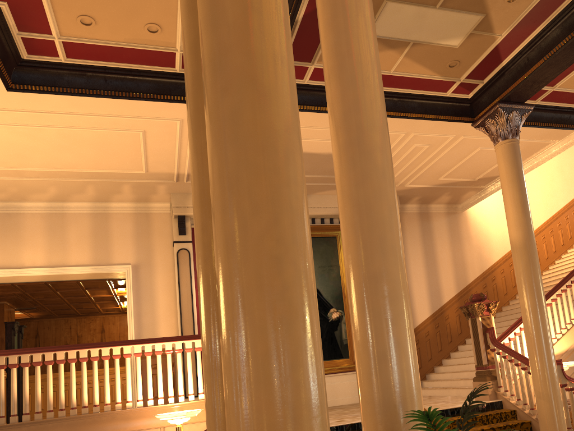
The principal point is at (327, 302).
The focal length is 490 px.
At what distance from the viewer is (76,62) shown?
18.7ft

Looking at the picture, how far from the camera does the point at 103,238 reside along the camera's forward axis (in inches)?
400

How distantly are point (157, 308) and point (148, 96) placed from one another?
5101mm

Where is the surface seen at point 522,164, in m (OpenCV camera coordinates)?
(2.91, -2.06, 7.28)

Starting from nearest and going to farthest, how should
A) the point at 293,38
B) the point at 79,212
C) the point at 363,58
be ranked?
the point at 363,58
the point at 293,38
the point at 79,212

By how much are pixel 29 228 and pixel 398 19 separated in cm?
810

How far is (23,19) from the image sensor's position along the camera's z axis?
5023 mm

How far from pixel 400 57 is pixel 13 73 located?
184 inches

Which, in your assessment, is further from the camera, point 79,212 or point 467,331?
point 467,331

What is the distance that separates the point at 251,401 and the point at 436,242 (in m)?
11.7

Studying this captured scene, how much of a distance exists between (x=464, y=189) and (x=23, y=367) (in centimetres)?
990

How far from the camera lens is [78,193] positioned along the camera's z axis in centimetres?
964

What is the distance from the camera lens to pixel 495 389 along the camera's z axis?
789 centimetres

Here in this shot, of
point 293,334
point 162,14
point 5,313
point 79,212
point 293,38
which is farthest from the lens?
point 5,313

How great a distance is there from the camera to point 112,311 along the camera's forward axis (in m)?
14.5

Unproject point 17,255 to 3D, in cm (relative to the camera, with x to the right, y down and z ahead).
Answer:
(-608, -92, 961)

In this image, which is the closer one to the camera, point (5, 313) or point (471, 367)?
point (471, 367)

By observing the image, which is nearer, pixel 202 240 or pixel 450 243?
pixel 202 240

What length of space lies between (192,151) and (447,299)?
10.7 meters

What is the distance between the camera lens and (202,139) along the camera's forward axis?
98.6 inches

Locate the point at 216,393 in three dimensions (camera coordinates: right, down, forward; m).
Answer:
(-0.52, 0.43, 2.32)

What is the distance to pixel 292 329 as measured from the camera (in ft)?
5.18

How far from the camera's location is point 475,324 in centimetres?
817
